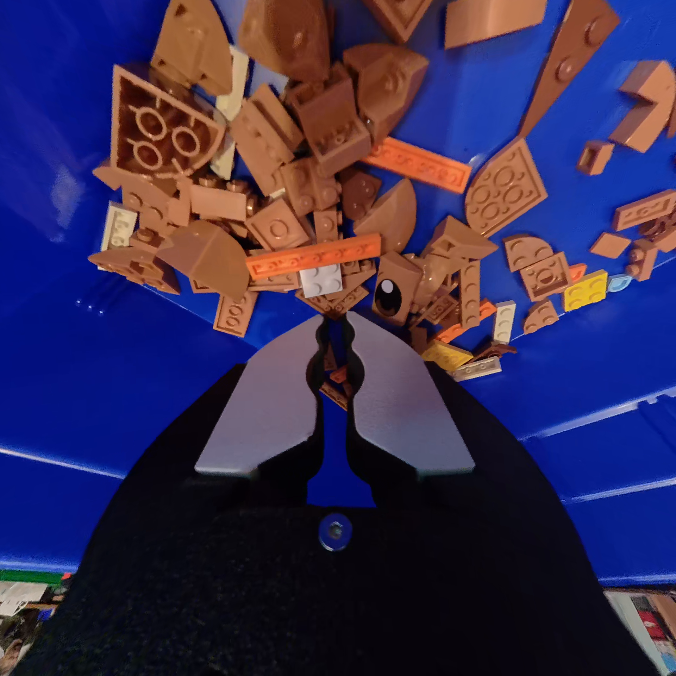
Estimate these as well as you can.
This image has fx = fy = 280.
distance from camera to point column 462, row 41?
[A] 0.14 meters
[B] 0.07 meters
B
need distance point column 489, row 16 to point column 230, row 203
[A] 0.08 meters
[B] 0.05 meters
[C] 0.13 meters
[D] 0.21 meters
A
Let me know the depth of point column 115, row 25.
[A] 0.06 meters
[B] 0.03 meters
A
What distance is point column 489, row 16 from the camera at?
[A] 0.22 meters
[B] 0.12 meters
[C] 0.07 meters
C
